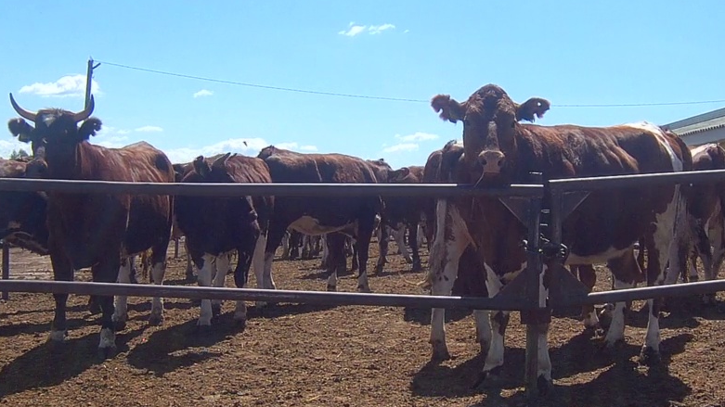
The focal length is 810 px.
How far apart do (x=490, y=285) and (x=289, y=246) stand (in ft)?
53.8

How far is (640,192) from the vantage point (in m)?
6.38

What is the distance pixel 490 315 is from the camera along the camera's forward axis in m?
6.87

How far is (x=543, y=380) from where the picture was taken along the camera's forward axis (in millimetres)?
5187

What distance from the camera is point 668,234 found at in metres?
6.64

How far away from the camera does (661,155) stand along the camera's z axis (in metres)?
7.04

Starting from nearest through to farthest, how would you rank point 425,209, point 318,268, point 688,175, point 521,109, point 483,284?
point 688,175 < point 521,109 < point 483,284 < point 425,209 < point 318,268

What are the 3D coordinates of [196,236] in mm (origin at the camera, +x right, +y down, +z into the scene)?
(-1913, 387, 9491)

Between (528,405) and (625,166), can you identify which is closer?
(528,405)

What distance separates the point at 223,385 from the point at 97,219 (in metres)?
2.61

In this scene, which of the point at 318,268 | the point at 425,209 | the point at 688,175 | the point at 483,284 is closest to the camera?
the point at 688,175

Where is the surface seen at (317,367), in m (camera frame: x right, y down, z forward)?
(-0.35, 1.28, 6.33)

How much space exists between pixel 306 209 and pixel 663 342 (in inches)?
240

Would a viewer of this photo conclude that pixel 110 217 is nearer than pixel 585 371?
No

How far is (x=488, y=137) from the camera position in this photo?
535 centimetres

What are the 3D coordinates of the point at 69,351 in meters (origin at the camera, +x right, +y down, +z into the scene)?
(-2.64, 1.34, 7.49)

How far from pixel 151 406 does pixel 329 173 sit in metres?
7.80

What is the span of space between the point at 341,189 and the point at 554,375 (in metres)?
2.28

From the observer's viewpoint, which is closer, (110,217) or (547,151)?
(547,151)

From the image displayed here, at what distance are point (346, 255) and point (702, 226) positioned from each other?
10010mm

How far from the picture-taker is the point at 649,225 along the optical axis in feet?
21.5

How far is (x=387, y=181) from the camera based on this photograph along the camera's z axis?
1597 cm

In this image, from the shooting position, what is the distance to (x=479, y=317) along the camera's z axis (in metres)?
6.68
